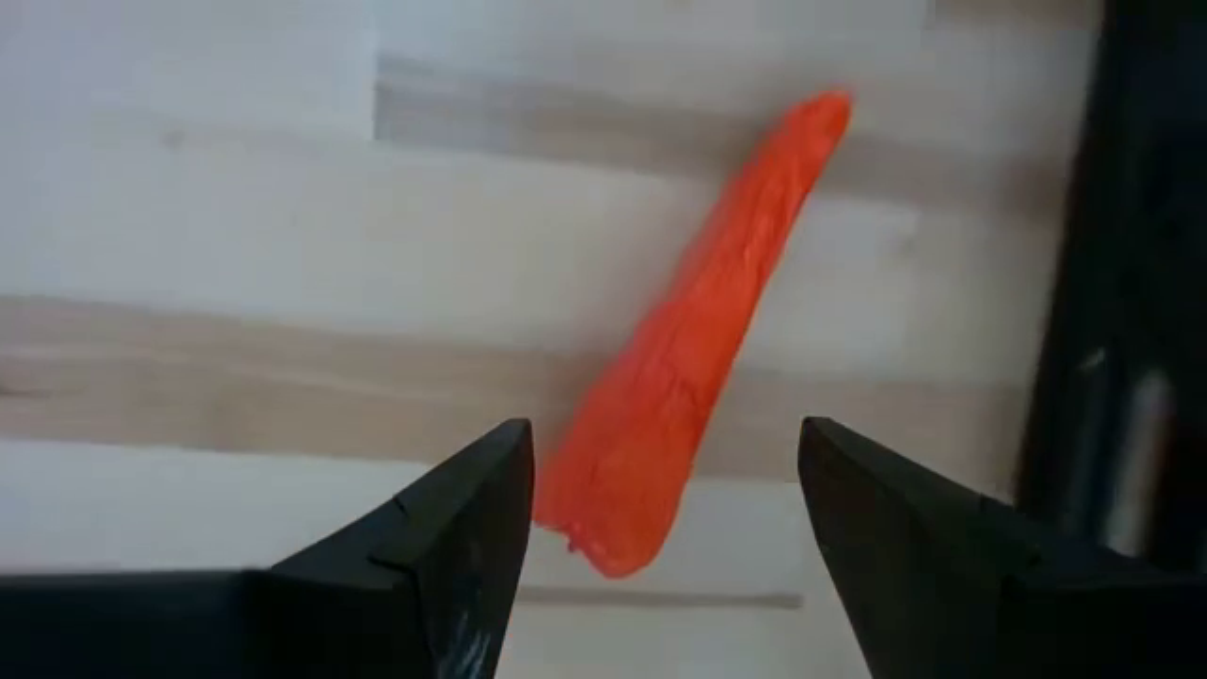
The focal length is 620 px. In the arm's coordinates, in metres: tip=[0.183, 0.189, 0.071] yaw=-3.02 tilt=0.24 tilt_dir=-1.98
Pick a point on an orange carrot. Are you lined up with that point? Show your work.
Orange carrot: at (613, 474)
Where the gripper would land: (618, 372)
Gap right in the image: about -0.003 m
Gap up in the image: about -0.025 m
Image right, in the arm's axes = (cos(yaw), sin(yaw)) = (cos(-3.02), sin(-3.02)) = (-0.993, -0.121)
Image up, in the arm's axes = (-sin(yaw), cos(yaw)) = (0.121, -0.993)
Move = gap right * image right + gap up * image up = -0.003 * (-0.993, -0.121) + (-0.025) * (0.121, -0.993) = (0.000, 0.025) m
Target = tip + move = (0.183, 0.189) + (0.000, 0.025) = (0.183, 0.214) m
Distance to move = sqrt(0.000^2 + 0.025^2) = 0.025 m
Lined up (within 0.02 m)? 0.025 >= 0.02, so no
